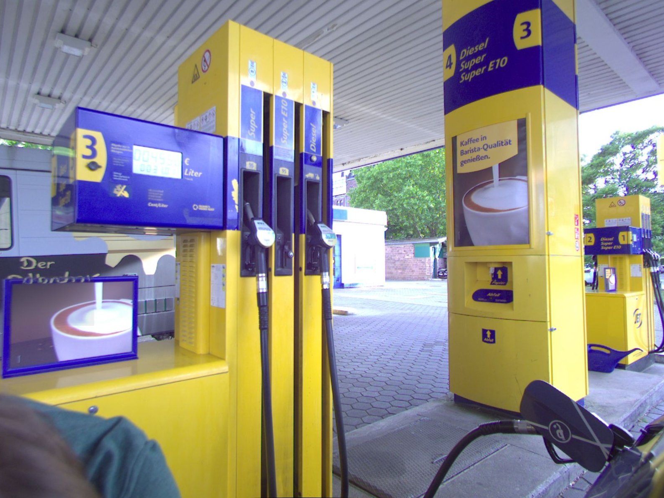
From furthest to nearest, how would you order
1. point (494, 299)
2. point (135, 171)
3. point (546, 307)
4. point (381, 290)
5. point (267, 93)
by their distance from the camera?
point (381, 290) → point (494, 299) → point (546, 307) → point (267, 93) → point (135, 171)

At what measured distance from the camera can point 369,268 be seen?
25.0 meters

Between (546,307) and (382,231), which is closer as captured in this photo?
(546,307)

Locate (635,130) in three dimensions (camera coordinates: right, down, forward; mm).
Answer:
(16697, -6307, 23823)

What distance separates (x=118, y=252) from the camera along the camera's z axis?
4.66 meters

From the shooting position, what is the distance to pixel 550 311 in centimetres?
1380

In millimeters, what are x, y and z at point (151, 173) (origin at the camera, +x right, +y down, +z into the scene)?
(-558, -223, 1235)

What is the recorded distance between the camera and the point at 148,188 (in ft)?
4.68

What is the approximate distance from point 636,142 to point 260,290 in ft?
70.5

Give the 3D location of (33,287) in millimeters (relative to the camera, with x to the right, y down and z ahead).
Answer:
(-3284, 414, 4326)

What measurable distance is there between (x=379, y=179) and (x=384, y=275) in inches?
669

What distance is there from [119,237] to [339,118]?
12.9 feet

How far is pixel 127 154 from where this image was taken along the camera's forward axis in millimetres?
1351

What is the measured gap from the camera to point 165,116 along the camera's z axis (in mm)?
1349

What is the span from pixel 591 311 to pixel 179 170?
19.3 ft

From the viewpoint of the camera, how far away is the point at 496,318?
1119 centimetres

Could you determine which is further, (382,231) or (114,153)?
(382,231)

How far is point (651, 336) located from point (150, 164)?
423 inches

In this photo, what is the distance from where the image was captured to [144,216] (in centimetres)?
139

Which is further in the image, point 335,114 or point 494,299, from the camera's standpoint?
point 494,299

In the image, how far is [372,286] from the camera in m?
24.3

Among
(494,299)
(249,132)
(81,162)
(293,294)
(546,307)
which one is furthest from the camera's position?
(494,299)

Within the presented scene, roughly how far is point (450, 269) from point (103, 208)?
10.5ft
